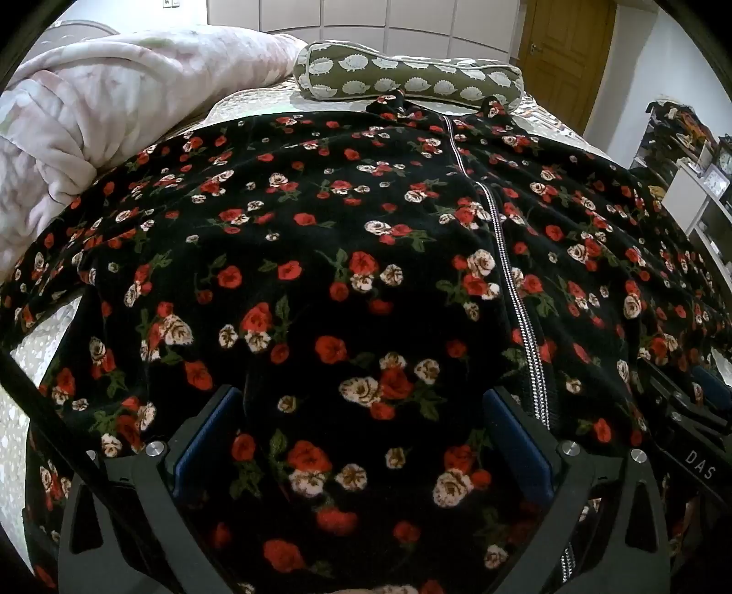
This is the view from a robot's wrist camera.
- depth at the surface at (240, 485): 8 centimeters.
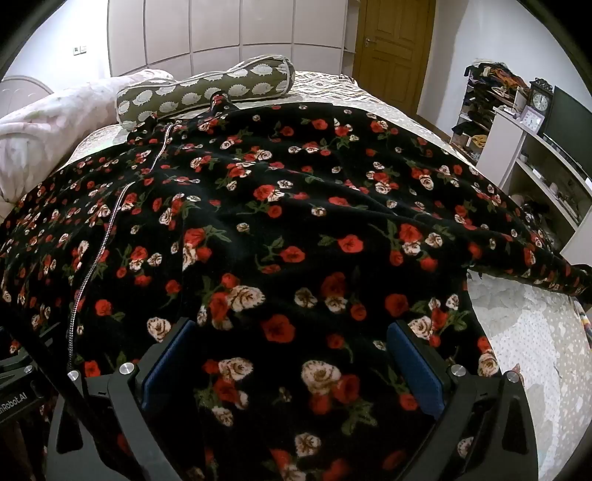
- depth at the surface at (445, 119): 186 centimeters.
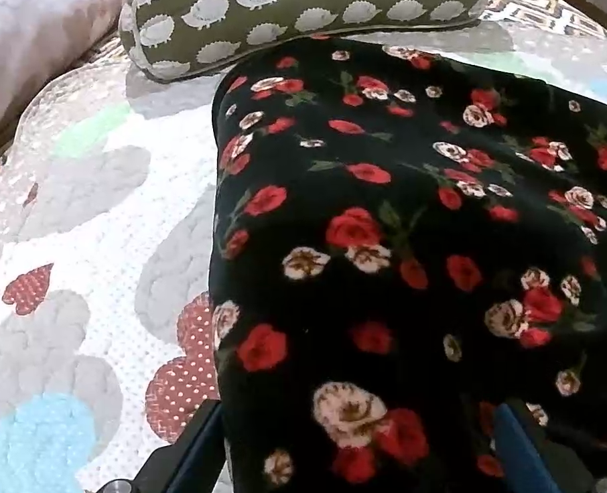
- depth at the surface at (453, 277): 12 centimeters.
